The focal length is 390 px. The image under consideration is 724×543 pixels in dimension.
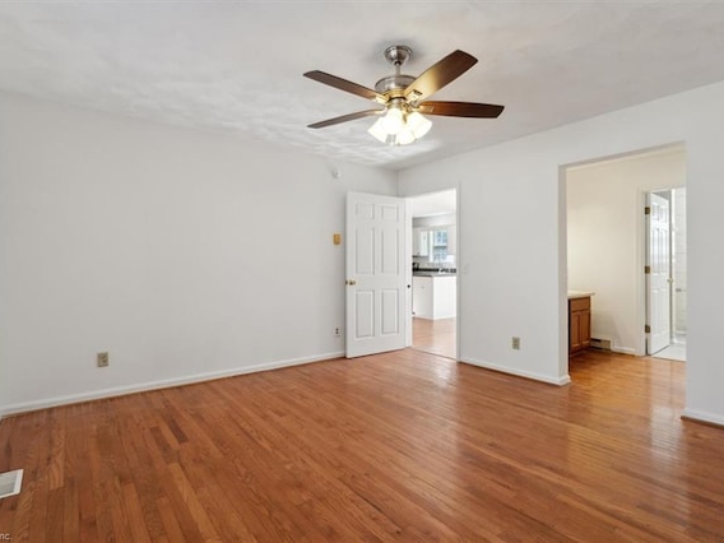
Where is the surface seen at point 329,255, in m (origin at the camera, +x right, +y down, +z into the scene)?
(-0.39, -0.20, 4.85)

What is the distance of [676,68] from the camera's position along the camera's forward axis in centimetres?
253

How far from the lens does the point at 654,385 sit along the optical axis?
142 inches

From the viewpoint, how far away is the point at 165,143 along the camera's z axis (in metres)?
3.74

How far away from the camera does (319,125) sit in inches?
105

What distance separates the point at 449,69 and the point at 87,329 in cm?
345

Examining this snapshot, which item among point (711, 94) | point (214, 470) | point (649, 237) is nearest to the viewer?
point (214, 470)

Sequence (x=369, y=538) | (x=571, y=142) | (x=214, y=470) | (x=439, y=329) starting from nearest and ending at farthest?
(x=369, y=538)
(x=214, y=470)
(x=571, y=142)
(x=439, y=329)

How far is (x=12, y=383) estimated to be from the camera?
313cm

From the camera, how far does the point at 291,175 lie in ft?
14.9

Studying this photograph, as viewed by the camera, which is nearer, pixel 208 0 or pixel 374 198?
pixel 208 0

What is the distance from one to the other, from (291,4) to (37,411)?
138 inches

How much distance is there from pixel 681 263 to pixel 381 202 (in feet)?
15.8

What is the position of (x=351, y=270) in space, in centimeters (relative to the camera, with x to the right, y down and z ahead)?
(-13, -1, 488)

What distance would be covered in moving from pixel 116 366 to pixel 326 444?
7.10ft

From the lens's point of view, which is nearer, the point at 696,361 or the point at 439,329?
the point at 696,361

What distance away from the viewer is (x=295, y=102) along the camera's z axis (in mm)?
3146

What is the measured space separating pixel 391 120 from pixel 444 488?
2.03 m

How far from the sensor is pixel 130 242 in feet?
11.8

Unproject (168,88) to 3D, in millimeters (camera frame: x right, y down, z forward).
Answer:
(-1418, -1348, 2953)

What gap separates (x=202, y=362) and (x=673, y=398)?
4.29m

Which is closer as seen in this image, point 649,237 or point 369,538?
point 369,538

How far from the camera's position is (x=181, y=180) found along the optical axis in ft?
12.6
